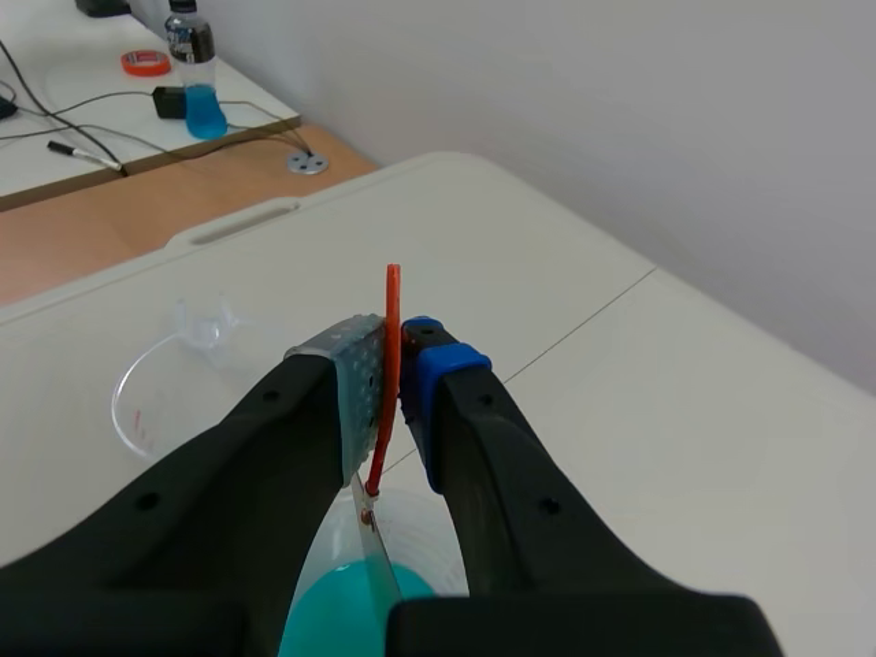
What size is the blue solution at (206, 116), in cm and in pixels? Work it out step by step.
Real size ≈ 8.8 cm
Edges: (205, 85), (207, 138)
Size in the image = √((207 - 205)² + (138 - 85)²) = 53 px
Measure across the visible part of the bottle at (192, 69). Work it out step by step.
Real size ≈ 5.8 cm
Edges: (179, 72), (214, 65)
Size in the image = √((214 - 179)² + (72 - 65)²) = 36 px
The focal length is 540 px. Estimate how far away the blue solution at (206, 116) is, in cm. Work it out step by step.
Distance from the camera = focal length · real size / size in the image = 540 · 8.8 / 53 = 89.7 cm
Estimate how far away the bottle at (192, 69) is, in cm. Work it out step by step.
Distance from the camera = focal length · real size / size in the image = 540 · 5.8 / 36 = 87.0 cm
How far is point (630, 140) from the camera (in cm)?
61.1
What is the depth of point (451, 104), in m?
0.780
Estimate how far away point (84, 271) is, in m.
0.704
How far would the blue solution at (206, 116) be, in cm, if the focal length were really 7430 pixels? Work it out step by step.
Distance from the camera = focal length · real size / size in the image = 7430 · 8.8 / 53 = 1233.7 cm
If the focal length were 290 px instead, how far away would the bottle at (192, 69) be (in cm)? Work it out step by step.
Distance from the camera = focal length · real size / size in the image = 290 · 5.8 / 36 = 46.7 cm
